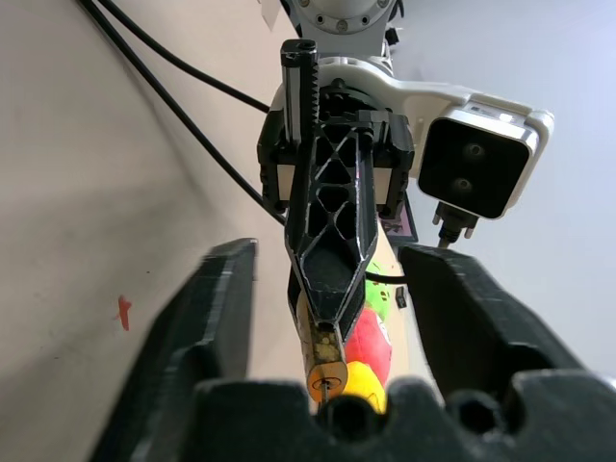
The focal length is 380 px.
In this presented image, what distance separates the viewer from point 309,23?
0.198 meters

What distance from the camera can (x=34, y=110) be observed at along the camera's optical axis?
14.9 cm

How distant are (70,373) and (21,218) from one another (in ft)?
0.191

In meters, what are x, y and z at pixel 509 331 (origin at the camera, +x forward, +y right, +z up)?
(0.065, 0.035, -0.018)

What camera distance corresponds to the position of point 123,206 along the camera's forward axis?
0.579 ft

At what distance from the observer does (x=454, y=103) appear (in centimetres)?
15.7

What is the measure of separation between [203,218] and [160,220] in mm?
38

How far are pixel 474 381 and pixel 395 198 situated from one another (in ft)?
0.322

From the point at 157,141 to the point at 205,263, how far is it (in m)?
0.146

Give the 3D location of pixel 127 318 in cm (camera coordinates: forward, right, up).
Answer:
(16.3, -7.7, -3.8)

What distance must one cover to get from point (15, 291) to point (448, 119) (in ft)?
0.553

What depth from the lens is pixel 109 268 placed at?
160 millimetres

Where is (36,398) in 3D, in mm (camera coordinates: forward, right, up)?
(122, -88, -55)

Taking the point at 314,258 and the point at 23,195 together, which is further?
the point at 23,195

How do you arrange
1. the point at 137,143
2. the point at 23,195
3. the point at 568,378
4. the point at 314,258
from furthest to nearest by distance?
the point at 137,143 > the point at 23,195 > the point at 314,258 > the point at 568,378

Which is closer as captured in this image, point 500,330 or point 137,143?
point 500,330

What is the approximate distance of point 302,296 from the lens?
0.336 ft

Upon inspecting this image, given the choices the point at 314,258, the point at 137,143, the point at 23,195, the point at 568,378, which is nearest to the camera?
the point at 568,378

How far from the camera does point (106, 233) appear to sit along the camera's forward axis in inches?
6.43

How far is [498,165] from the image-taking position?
15.2cm

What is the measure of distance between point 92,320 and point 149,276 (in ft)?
0.124

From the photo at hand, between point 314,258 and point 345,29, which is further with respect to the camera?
point 345,29

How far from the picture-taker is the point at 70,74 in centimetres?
17.0
